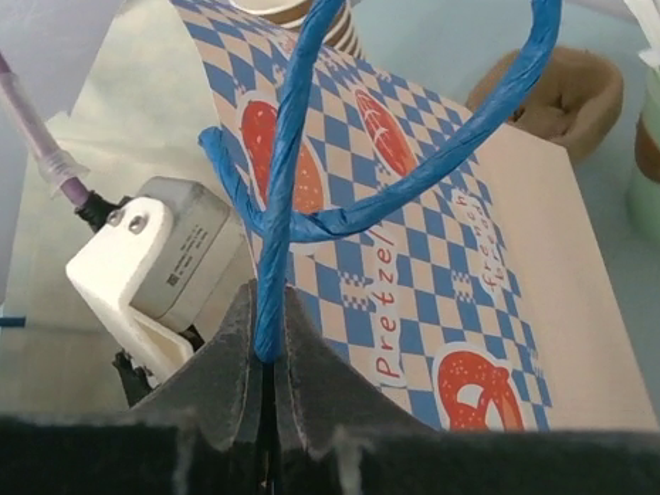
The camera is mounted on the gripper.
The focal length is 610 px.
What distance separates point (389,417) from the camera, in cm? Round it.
8 centimetres.
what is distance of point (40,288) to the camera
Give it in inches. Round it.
11 inches.
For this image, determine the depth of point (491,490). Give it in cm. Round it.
3 centimetres.
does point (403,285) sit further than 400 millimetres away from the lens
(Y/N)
N.
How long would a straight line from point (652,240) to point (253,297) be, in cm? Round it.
44 centimetres.
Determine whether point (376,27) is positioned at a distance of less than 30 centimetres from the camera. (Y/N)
N.
